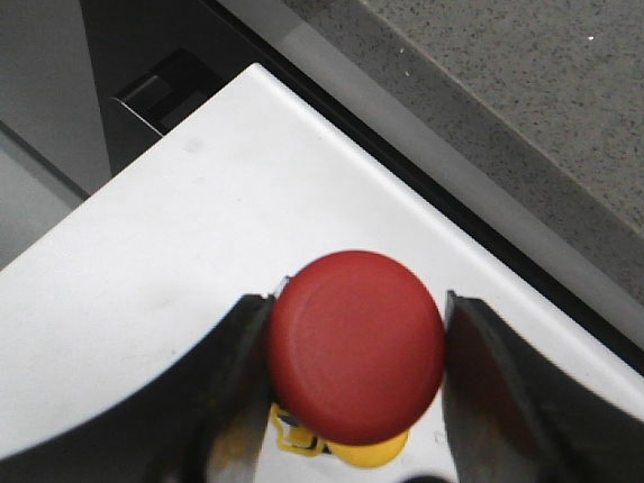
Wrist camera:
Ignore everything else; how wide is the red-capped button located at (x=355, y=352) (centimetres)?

3.6 cm.

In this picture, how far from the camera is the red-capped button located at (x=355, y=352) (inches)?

4.3 in.

